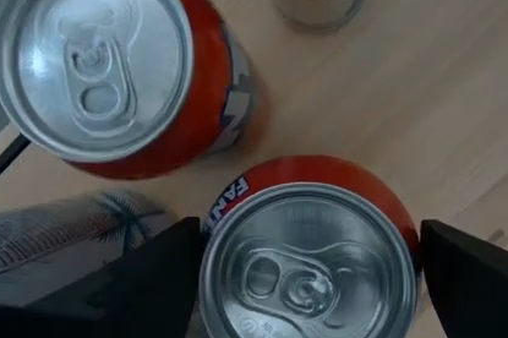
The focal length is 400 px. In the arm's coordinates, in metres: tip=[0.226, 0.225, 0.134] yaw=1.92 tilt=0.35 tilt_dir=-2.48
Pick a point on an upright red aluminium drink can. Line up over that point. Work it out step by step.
Upright red aluminium drink can: pixel (307, 282)
Spot straight below the gripper: (322, 241)
Gap right in the image: about -0.003 m
Gap up in the image: about -0.005 m
Image right, in the arm's axes = (cos(yaw), sin(yaw)) = (cos(1.92), sin(1.92)) = (-0.342, 0.940)
Image up, in the arm's axes = (-sin(yaw), cos(yaw)) = (-0.940, -0.342)
Move = gap right * image right + gap up * image up = -0.003 * (-0.342, 0.940) + (-0.005) * (-0.940, -0.342) = (0.006, -0.001) m
Target = tip + move = (0.226, 0.225) + (0.006, -0.001) = (0.232, 0.224) m
Distance to move = sqrt(0.006^2 + (-0.001)^2) = 0.006 m
Already lined up (within 0.02 m)? 0.006 < 0.02, so yes
